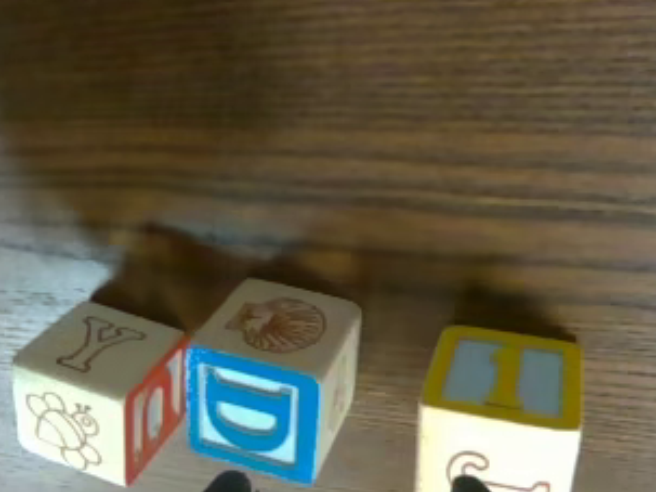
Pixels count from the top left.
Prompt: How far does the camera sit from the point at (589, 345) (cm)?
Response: 14.8

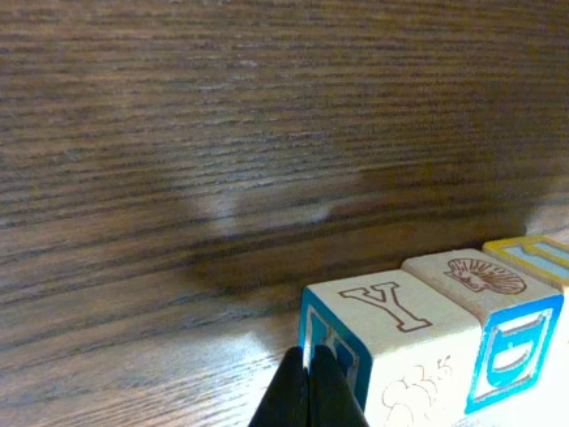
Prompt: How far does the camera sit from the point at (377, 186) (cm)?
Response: 10.6

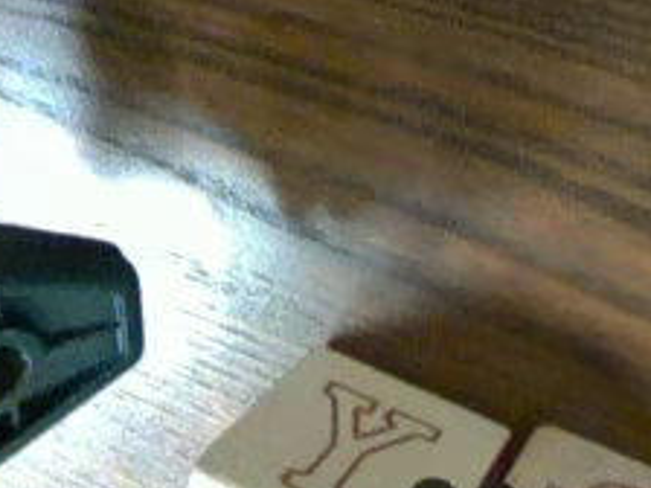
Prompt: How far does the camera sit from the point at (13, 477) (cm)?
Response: 19.6

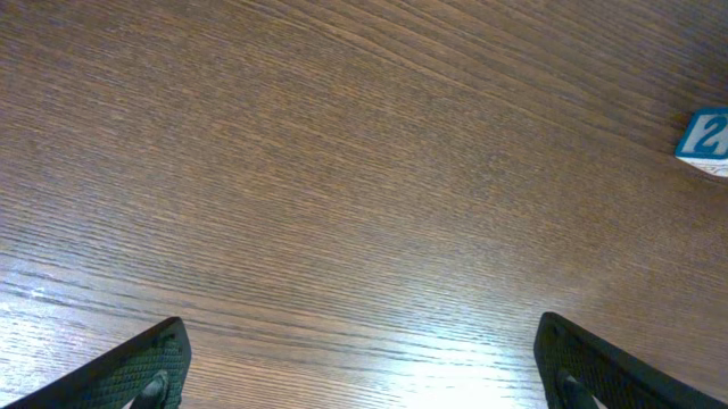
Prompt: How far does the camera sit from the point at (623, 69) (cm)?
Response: 20.2

